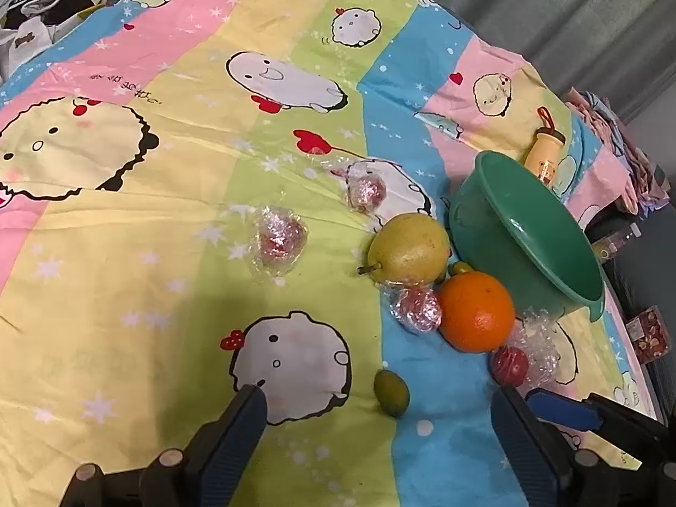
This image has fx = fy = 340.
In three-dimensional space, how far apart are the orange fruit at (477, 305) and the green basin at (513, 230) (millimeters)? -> 75 mm
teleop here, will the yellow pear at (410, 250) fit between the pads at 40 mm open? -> No
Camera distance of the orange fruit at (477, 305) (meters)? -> Approximately 0.229 m.
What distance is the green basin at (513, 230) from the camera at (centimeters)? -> I'd say 25.2 cm.
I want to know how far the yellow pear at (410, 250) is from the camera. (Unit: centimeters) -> I'd estimate 22.2 cm.
